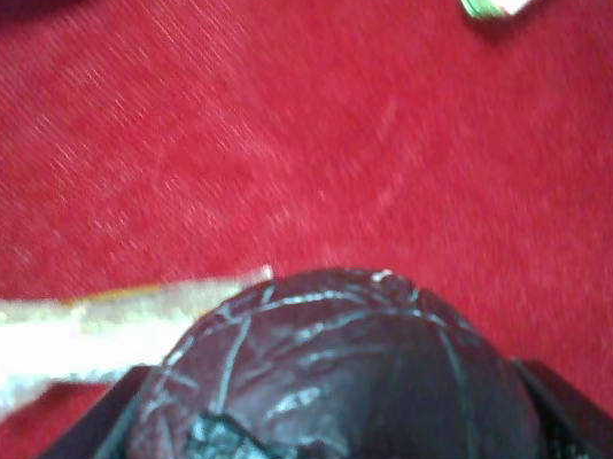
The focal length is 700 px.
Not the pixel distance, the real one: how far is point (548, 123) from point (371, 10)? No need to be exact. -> roughly 0.09 m
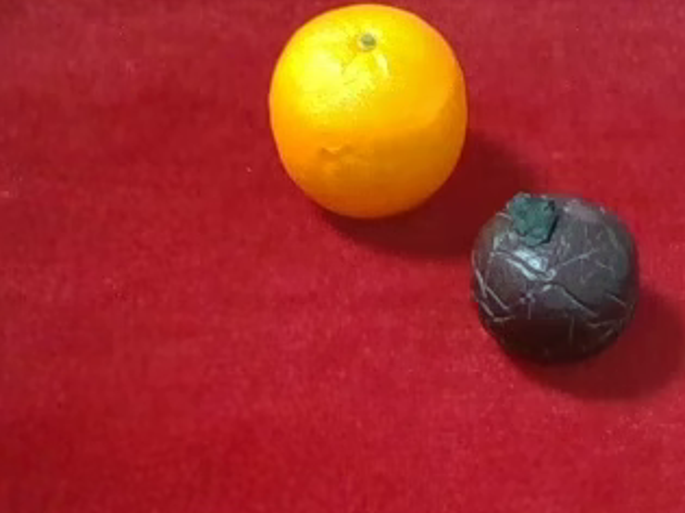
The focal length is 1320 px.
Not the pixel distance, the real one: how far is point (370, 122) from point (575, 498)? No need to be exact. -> roughly 0.15 m
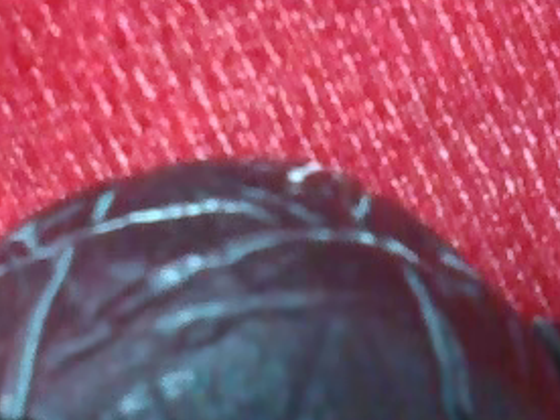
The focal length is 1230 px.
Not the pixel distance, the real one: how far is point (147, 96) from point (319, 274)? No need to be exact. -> roughly 0.04 m
